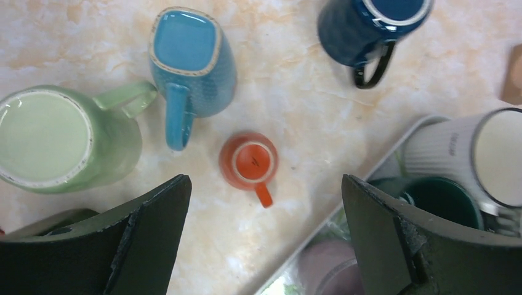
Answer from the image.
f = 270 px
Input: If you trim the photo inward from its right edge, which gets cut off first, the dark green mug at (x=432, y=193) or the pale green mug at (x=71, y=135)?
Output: the dark green mug
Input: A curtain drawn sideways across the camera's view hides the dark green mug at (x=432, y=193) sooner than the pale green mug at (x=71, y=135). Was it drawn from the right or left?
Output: right
